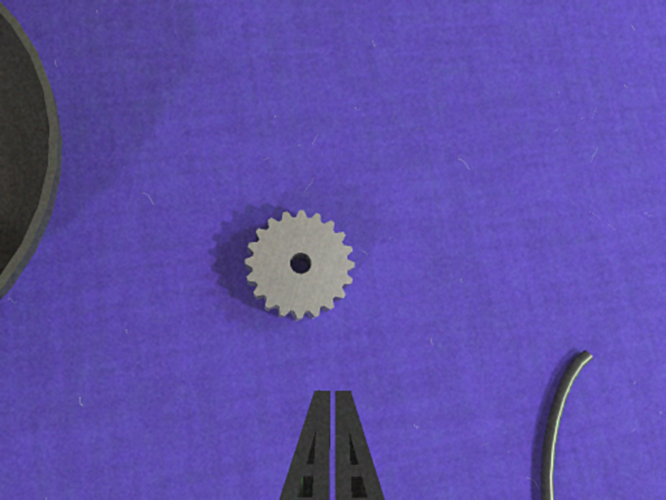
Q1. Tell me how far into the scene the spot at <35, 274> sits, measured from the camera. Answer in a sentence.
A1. The camera is separated from the spot at <35, 274> by 23.3 centimetres.

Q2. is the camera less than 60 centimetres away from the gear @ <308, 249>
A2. yes

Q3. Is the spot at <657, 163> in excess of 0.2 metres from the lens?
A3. yes

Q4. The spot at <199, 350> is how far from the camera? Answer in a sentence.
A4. In camera coordinates, the spot at <199, 350> has a depth of 23.7 centimetres.

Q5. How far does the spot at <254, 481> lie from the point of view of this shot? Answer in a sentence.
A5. From the lens, the spot at <254, 481> is about 22.9 centimetres away.

